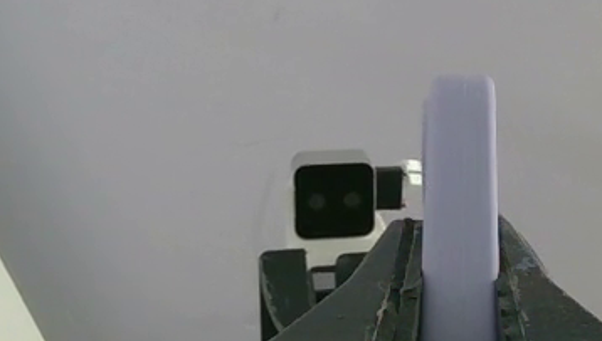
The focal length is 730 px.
**Question:** Depth to the point at (478,301), please. Give it in m. Digits only.
**Answer:** 0.107

**Question:** How long would a straight line from the point at (93,303) to the point at (478,301) be? Give it in m. Digits only.
**Answer:** 0.766

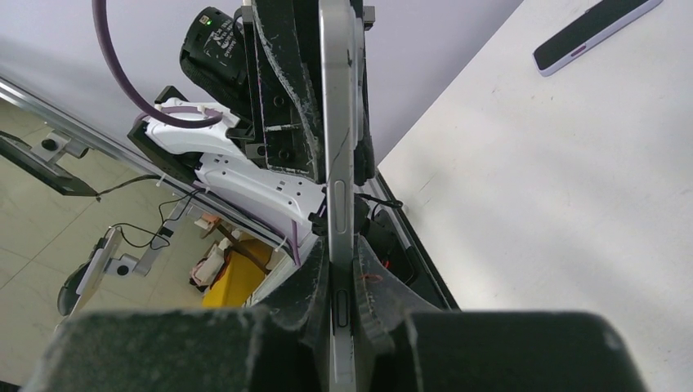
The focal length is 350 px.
**Question:** Depth to the point at (38,304), please. Give it in m. Digits only.
**Answer:** 2.444

**Question:** How long would a straight line from the point at (641,258) to the point at (245,337) be? Give it in m. Digits only.
**Answer:** 0.371

